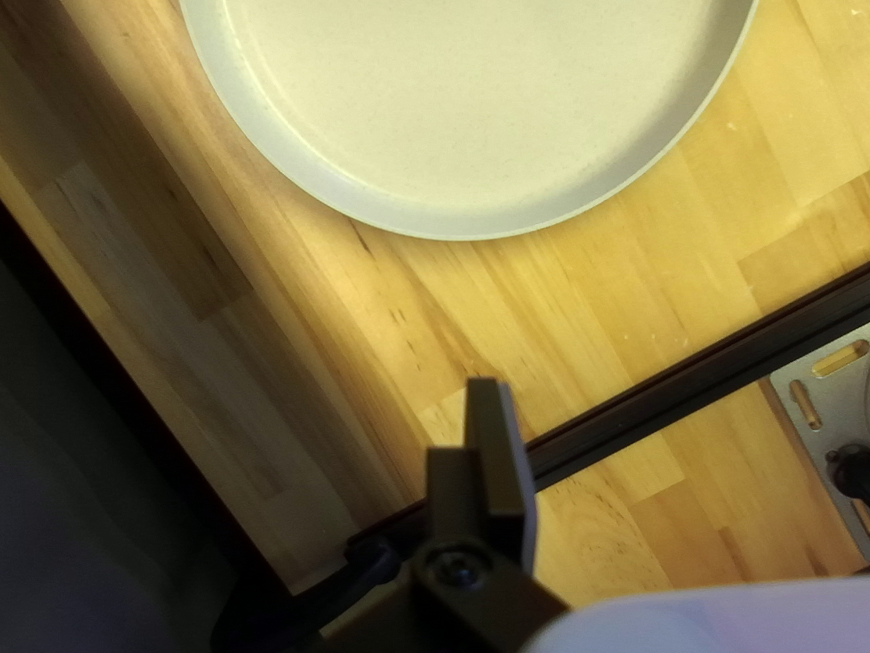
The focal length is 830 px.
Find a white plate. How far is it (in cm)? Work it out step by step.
Position in the image: (480, 68)
Edge pixels: (226, 107), (704, 107)
Size in the image = 704 − 226 = 478 px
Physical size ≈ 21.3 cm
Distance from the camera = focal length × physical size ÷ size in the image = 830 × 21.3 ÷ 478 = 37.0 cm
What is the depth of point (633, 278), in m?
0.41
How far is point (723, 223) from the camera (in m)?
0.40
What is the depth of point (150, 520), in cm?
51.1
